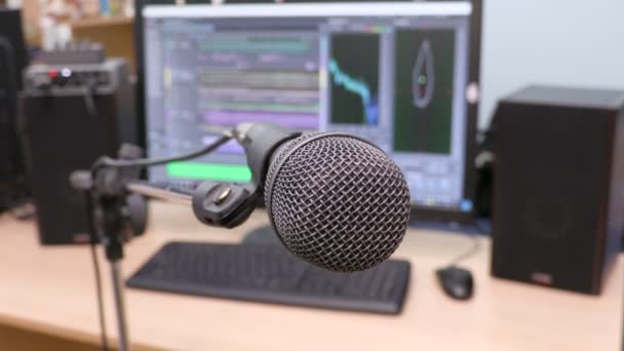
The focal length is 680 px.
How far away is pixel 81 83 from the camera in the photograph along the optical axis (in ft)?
3.81

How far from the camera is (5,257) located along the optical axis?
1137mm

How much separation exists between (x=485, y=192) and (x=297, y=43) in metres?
0.46

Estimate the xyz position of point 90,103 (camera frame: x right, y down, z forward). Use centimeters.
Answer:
(-37, -12, 113)

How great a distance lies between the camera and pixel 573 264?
3.19ft

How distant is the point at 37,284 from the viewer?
103 cm

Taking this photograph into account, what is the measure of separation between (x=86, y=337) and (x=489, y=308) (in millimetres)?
546

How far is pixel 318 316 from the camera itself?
917mm

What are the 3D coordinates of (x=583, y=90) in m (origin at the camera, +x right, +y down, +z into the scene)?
(0.42, -0.13, 1.06)

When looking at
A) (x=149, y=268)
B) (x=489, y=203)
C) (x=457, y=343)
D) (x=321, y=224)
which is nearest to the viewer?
(x=321, y=224)

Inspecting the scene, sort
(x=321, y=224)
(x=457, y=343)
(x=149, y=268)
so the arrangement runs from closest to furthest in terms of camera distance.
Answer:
1. (x=321, y=224)
2. (x=457, y=343)
3. (x=149, y=268)

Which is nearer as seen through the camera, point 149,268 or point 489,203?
point 149,268

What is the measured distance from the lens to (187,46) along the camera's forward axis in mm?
1198

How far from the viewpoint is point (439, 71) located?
1.07m

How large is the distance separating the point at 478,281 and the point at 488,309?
9 centimetres

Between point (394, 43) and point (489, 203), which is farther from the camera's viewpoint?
point (489, 203)

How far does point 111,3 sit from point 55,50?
0.65 meters

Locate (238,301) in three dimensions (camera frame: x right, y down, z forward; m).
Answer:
(-0.10, 0.18, 0.96)

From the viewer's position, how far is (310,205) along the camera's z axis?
44 centimetres

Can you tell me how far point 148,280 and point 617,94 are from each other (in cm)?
75

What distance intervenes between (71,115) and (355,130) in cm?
48

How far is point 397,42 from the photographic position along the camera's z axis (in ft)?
3.55

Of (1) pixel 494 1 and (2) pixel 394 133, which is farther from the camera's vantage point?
(1) pixel 494 1
